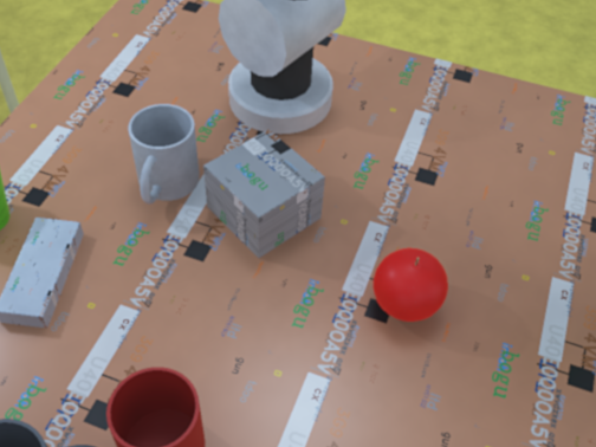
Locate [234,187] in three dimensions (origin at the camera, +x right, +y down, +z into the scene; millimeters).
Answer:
(-68, -38, 754)

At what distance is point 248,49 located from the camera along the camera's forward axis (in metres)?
0.84

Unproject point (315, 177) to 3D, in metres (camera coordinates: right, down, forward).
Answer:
(0.018, -0.049, 0.767)

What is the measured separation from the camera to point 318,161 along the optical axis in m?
0.88

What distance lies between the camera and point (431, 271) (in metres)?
0.70

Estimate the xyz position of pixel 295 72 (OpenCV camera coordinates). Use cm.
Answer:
(-0.4, -18.5, 87.1)

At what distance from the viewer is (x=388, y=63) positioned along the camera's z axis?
1014mm

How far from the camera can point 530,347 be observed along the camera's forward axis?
726mm

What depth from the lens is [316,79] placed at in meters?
0.93

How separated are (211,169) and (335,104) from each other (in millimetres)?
255

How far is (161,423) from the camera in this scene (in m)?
0.65

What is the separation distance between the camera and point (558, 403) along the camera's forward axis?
0.69 metres

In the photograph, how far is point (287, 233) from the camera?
79.2 cm
